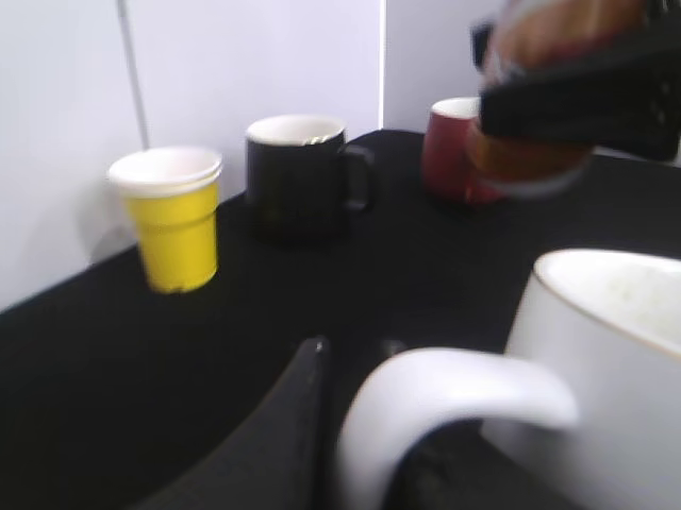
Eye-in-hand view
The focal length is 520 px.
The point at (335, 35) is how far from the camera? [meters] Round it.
0.62 m
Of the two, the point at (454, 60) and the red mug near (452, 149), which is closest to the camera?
The red mug near (452, 149)
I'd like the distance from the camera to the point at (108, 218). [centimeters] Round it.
41 cm
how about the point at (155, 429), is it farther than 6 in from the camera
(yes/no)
Yes
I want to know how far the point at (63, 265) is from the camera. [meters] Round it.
0.38 m
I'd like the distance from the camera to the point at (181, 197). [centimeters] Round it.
34 cm
